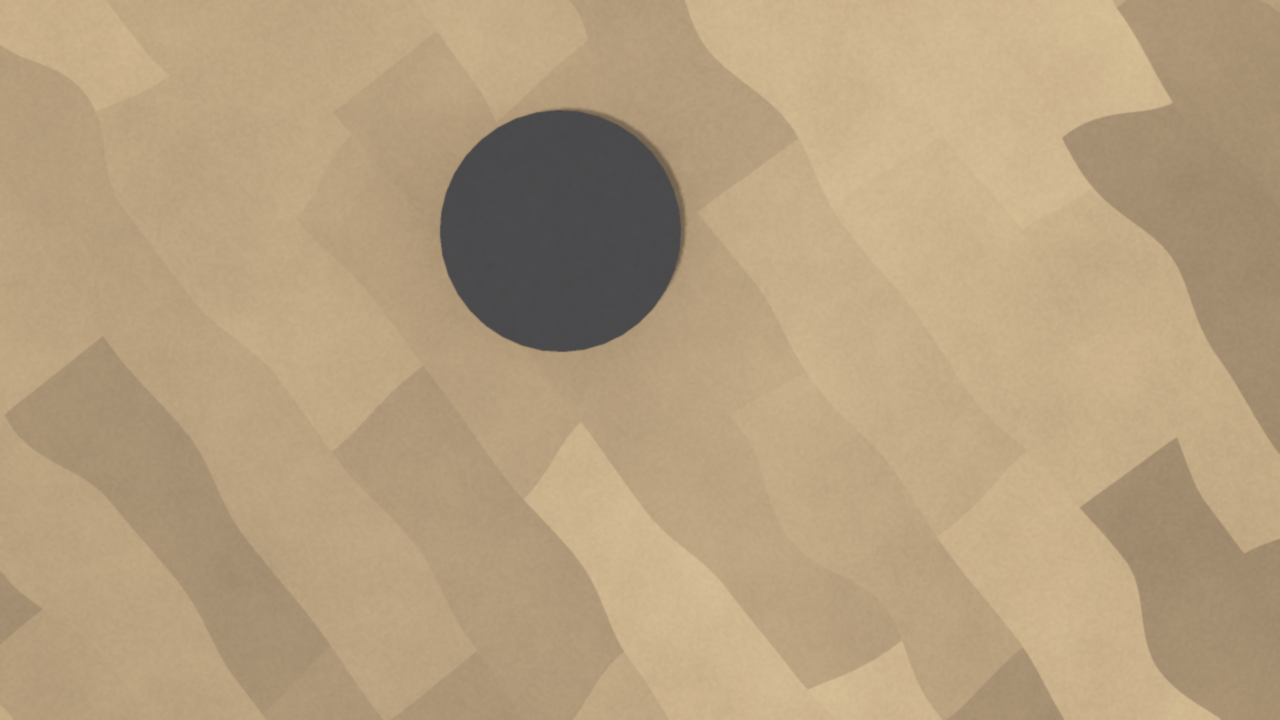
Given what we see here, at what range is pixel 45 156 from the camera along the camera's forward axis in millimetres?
306

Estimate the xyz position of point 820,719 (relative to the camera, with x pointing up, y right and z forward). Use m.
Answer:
(-0.062, 0.031, 0.312)

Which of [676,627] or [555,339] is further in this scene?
[676,627]

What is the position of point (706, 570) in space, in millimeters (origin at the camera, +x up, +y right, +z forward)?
(-36, 11, 310)

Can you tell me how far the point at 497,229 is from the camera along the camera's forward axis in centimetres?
28.8

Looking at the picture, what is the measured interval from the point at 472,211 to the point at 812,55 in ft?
0.212

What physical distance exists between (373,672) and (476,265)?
0.076 metres

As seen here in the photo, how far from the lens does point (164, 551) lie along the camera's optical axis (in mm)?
310

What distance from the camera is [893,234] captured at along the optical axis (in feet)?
1.004

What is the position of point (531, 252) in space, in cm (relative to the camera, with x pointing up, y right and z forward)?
(1.7, -1.7, 28.8)

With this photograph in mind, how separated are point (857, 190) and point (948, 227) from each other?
0.055 feet

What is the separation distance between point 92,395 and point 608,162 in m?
0.099

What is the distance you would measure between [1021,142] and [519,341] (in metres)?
0.092

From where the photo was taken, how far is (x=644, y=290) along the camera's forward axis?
28.9 centimetres

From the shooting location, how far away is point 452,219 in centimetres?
28.8

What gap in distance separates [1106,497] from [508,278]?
0.360 ft

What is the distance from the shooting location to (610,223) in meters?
0.288

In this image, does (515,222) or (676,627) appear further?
(676,627)

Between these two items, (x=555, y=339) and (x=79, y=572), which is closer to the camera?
(x=555, y=339)

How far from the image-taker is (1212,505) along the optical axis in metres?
0.309

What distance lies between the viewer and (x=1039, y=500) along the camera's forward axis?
12.17 inches
